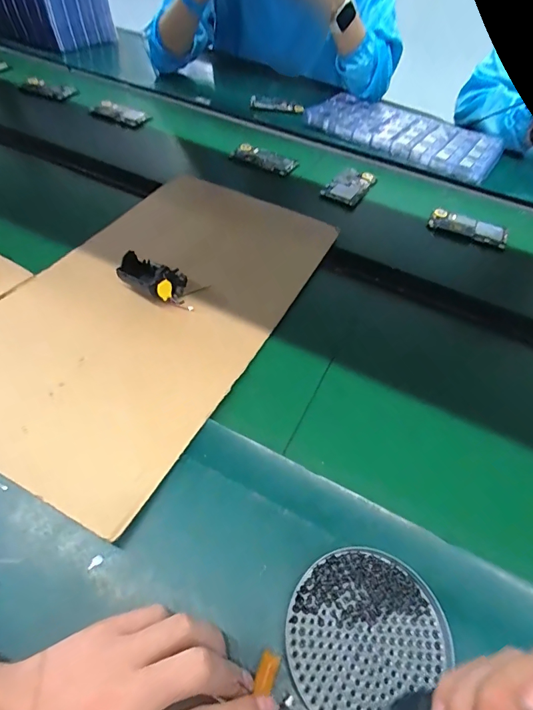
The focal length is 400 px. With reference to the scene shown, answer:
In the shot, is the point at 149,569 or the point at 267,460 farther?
the point at 267,460

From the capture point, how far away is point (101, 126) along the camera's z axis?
2.921ft

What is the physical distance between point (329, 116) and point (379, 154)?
0.491ft

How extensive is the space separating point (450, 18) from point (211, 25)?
1.24m

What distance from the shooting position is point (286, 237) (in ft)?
1.79

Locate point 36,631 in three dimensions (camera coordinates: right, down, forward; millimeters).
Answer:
(-168, 202, 291)

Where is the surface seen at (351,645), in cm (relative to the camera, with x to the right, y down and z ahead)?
(6.0, 20.6, 28.2)

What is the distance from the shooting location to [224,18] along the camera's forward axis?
928 mm

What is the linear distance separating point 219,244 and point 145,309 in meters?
0.14

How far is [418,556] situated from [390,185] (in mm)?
618

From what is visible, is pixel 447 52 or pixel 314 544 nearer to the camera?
pixel 314 544

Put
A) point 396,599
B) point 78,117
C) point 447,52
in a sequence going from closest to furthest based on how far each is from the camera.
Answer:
point 396,599 → point 78,117 → point 447,52

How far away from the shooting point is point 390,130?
2.638ft

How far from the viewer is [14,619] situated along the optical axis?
0.29m

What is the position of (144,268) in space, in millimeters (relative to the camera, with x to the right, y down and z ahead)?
(-158, -113, 516)

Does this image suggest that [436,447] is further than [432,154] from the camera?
No

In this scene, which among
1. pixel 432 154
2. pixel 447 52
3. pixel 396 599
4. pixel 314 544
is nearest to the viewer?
pixel 396 599

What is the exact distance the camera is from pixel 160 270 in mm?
458

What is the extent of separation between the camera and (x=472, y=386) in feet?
1.83

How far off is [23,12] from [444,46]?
1.61 meters

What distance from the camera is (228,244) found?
533 millimetres

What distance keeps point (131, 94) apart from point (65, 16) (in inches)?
7.23

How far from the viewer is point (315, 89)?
0.94 metres
